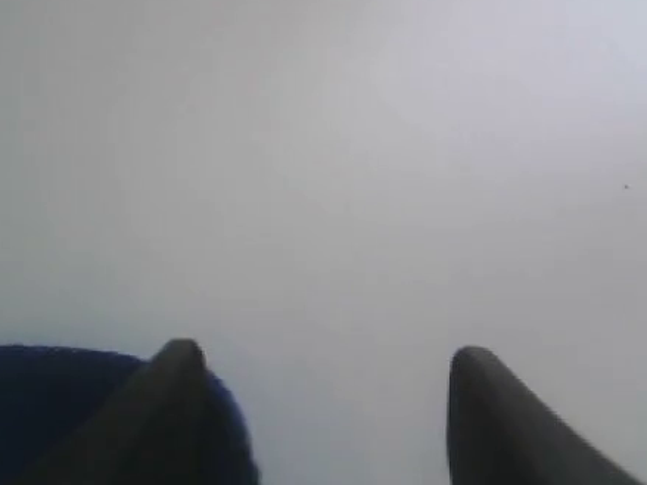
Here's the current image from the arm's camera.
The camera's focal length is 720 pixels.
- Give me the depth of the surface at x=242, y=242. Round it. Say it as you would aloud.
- eighteen centimetres
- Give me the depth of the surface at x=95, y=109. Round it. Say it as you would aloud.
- eighteen centimetres
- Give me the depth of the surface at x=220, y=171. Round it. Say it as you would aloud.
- eighteen centimetres
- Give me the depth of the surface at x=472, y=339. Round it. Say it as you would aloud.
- nineteen centimetres
